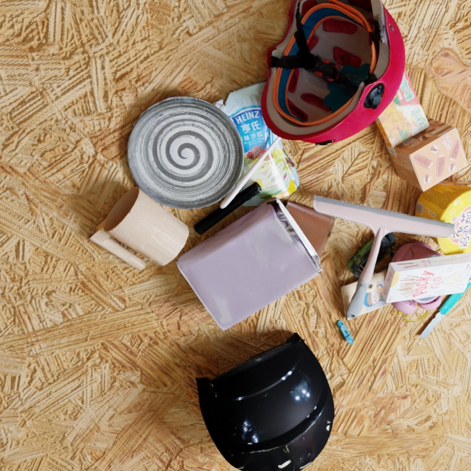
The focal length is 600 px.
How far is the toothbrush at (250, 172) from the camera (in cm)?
95.3
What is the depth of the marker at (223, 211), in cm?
98.0
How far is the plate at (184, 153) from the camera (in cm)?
93.1
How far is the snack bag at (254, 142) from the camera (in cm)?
96.7
